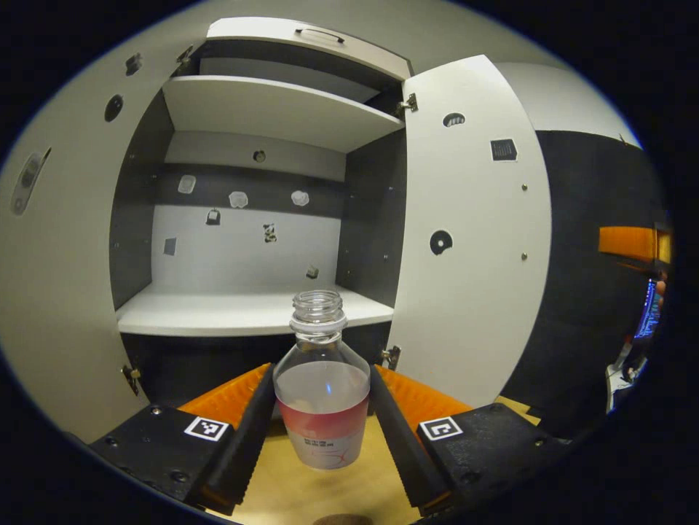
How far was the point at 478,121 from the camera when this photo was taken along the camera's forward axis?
0.853 ft

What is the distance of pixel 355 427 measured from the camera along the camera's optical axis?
108mm

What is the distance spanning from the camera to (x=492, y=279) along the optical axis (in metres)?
0.262

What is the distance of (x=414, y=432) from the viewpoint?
7.0 centimetres

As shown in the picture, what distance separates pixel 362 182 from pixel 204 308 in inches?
18.54

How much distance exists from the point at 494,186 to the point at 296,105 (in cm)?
39.2

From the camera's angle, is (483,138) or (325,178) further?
(325,178)

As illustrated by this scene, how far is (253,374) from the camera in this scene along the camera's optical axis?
11.5cm

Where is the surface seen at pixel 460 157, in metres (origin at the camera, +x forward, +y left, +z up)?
(0.304, -0.180, 0.185)

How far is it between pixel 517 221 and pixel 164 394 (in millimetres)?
613

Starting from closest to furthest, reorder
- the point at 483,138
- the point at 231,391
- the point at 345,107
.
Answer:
the point at 231,391 → the point at 483,138 → the point at 345,107

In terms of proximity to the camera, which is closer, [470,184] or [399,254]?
[470,184]

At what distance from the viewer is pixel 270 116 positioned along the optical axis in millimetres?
392

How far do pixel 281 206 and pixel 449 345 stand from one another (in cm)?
50.0

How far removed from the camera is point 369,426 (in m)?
0.388

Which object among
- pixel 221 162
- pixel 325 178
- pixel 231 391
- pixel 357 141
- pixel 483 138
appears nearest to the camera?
pixel 231 391

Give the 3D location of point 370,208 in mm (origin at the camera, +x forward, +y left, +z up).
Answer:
(517, -51, 138)

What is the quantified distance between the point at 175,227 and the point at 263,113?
1.172 ft

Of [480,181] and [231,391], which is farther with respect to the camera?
[480,181]

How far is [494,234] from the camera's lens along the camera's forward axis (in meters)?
0.264

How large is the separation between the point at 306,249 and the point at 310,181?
0.206 m

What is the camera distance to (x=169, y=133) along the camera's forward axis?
1.088 ft

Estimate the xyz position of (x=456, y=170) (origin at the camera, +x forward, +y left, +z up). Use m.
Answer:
(0.313, -0.172, 0.161)
